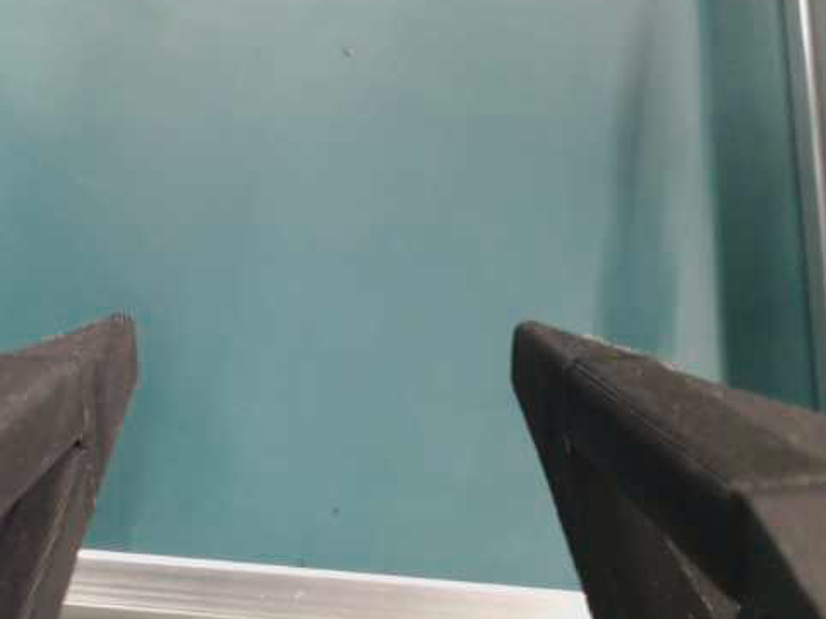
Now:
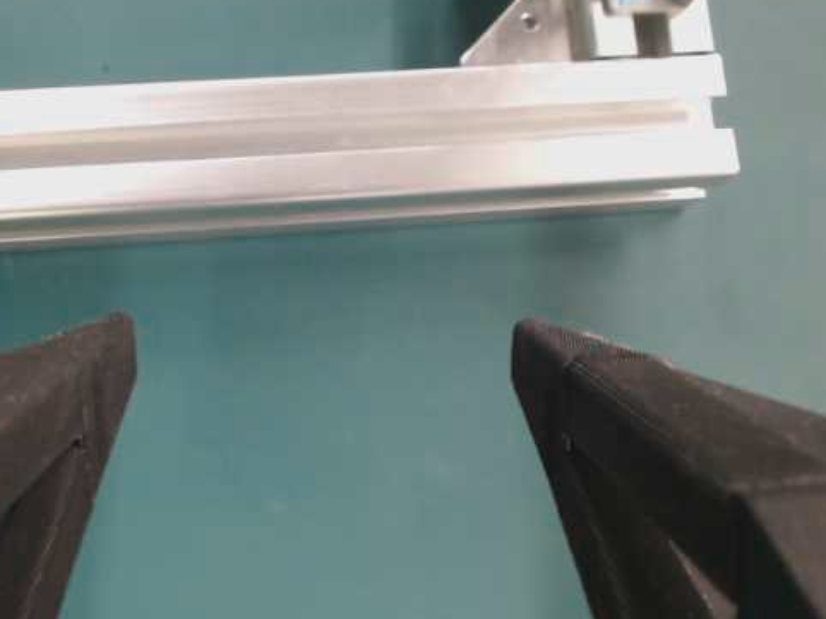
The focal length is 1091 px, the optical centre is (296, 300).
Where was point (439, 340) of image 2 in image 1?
out of view
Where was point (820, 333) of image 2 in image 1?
out of view
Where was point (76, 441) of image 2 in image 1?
on the gripper
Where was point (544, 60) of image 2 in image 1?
out of view
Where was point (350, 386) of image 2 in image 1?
out of view
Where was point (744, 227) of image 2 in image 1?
out of view
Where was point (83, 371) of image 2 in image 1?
on the gripper
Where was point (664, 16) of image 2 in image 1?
out of view
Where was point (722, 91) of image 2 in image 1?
out of view
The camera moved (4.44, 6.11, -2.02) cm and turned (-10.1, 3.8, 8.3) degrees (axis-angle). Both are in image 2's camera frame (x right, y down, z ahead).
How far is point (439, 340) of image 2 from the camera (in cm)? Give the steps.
In image 1: out of view, so can't triangulate
Estimated depth ≈ 26.8 cm
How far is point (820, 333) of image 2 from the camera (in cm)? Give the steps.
In image 1: out of view, so can't triangulate
Estimated depth ≈ 27.5 cm
